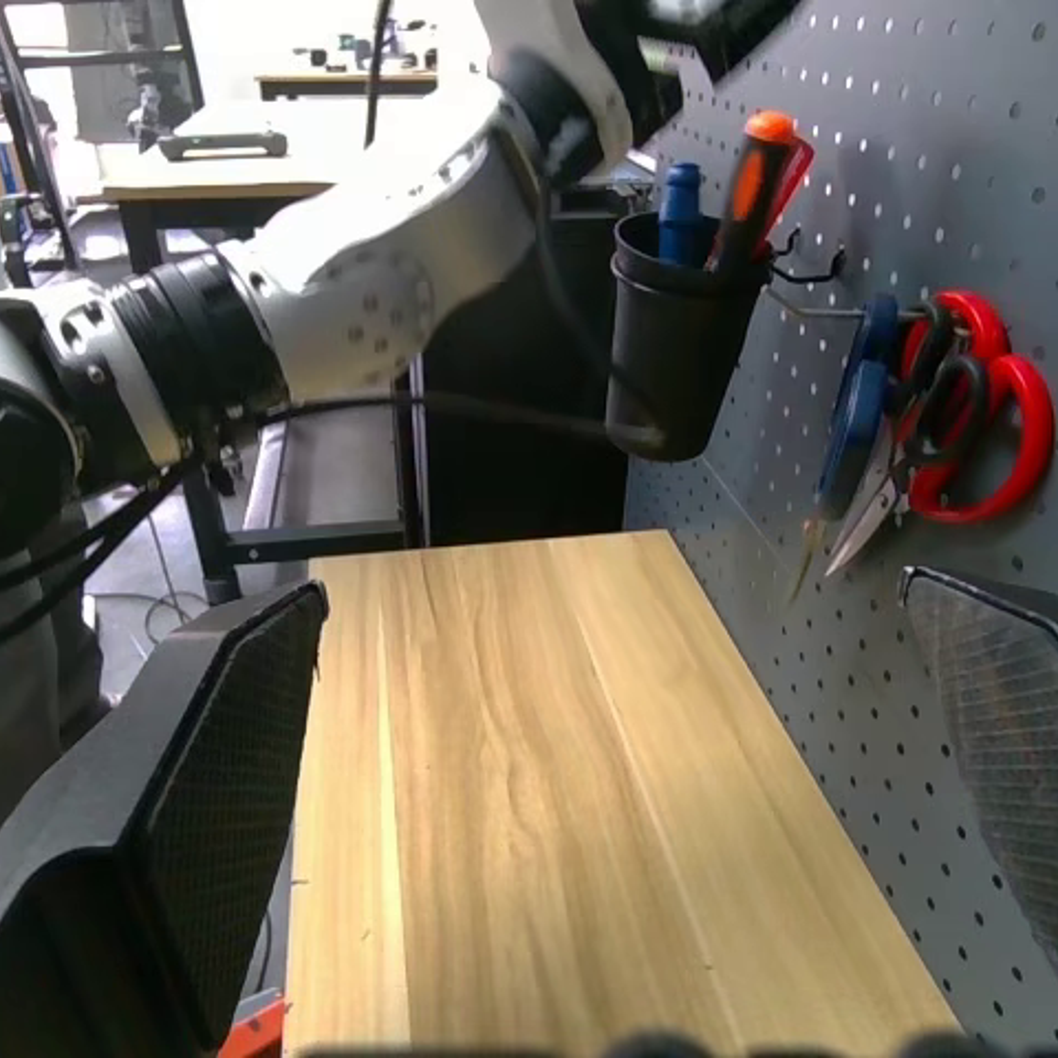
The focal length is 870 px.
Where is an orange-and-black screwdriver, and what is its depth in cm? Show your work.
Location: (772, 159)
Edges: (743, 268), (786, 116)
Apparent span = sqrt((786 - 743)^2 + (268 - 116)^2) = 158 px
Physical span ≈ 6.5 cm
Distance = focal length * physical span / apparent span = 870 * 6.5 / 158 = 35.8 cm
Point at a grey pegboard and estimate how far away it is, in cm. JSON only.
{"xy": [1037, 153], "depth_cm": 28.3}
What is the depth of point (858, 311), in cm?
38.4
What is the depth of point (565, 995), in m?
0.378
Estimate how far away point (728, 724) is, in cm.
51.7
